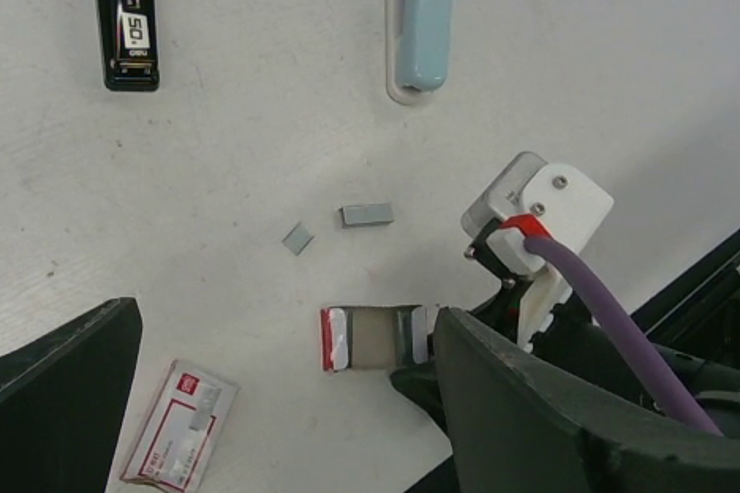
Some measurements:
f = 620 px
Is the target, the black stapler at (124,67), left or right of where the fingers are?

The black stapler at (124,67)? left.

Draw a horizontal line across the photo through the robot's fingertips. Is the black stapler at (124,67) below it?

No.

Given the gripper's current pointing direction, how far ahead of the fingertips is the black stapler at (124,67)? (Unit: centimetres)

Estimated 21.5 centimetres.

